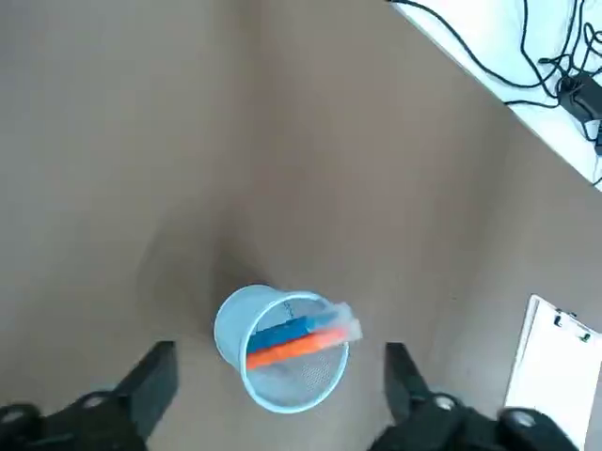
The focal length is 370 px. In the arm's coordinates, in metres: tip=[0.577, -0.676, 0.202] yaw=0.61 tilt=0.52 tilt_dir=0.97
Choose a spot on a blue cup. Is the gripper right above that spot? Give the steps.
Blue cup: at (303, 383)
Going straight down, the gripper lands at: (192, 296)
Gap right in the picture ~ 0.081 m
Gap up in the picture ~ -0.071 m
Picture right, in the arm's axes = (cos(yaw), sin(yaw)) = (cos(0.61), sin(0.61)) = (0.820, 0.573)
Picture up, in the arm's axes = (-sin(yaw), cos(yaw)) = (-0.573, 0.820)
Move = gap right * picture right + gap up * picture up = 0.081 * (0.820, 0.573) + (-0.071) * (-0.573, 0.820) = (0.107, -0.012) m
New position = tip + move = (0.577, -0.676) + (0.107, -0.012) = (0.684, -0.688) m
Length of the move = sqrt(0.107**2 + (-0.012)**2) = 0.108 m
Lined up (within 0.02 m)? 0.108 >= 0.02, so no
